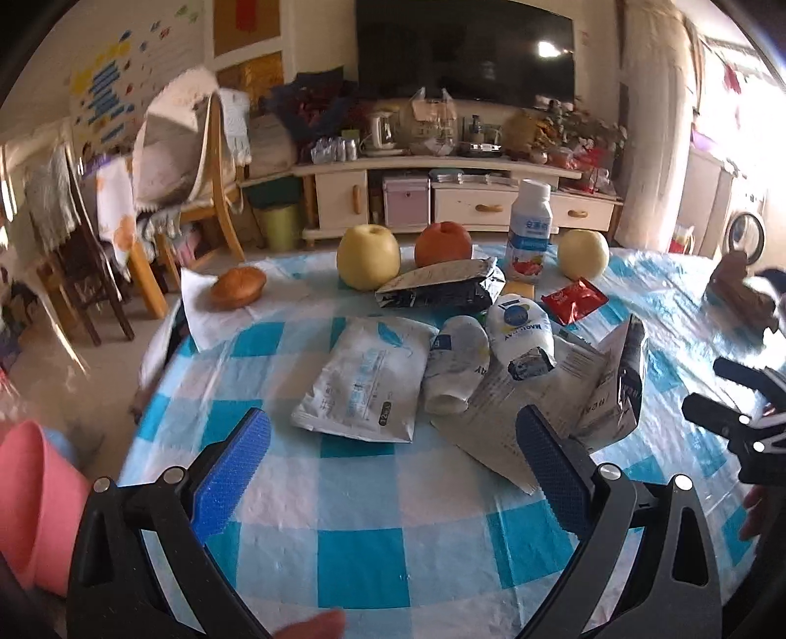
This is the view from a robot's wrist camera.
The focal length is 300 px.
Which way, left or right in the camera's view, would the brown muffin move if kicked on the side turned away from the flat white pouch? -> right
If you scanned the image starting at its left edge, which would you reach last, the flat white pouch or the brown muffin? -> the flat white pouch
